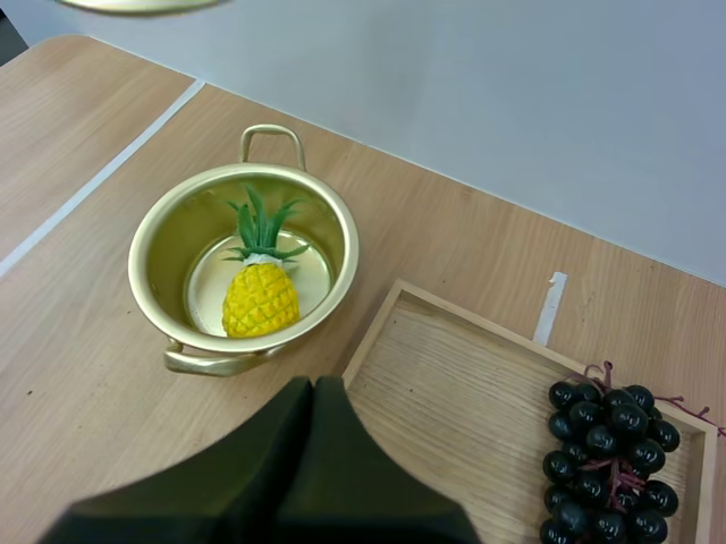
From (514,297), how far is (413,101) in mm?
202

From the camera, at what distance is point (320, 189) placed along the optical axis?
0.35m

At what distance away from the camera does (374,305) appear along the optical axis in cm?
38.3

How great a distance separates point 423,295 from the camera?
363 millimetres

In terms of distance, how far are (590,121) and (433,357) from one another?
0.733 ft

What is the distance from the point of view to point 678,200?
1.183ft

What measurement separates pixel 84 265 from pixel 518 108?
40.2 cm

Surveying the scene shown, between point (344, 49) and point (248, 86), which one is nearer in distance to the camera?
point (344, 49)

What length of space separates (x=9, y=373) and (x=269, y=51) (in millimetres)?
364

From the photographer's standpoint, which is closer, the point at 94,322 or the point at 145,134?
the point at 94,322

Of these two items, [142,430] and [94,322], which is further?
[94,322]

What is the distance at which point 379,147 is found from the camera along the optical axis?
473 mm

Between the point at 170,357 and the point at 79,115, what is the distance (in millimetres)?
383

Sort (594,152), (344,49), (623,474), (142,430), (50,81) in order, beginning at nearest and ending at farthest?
(623,474) → (142,430) → (594,152) → (344,49) → (50,81)

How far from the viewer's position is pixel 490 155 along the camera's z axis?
414mm

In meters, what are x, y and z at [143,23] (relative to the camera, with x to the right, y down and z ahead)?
(-0.252, -0.284, 0.487)

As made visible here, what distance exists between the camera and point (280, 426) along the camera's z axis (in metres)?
0.08

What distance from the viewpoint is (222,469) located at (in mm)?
65

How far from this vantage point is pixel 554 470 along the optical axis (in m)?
0.29

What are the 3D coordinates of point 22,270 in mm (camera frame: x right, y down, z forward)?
(-306, -6, 385)

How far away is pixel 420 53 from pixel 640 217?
242mm

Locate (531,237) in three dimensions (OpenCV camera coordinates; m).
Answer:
(0.158, -0.038, 0.426)

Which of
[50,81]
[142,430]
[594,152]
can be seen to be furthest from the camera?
[50,81]
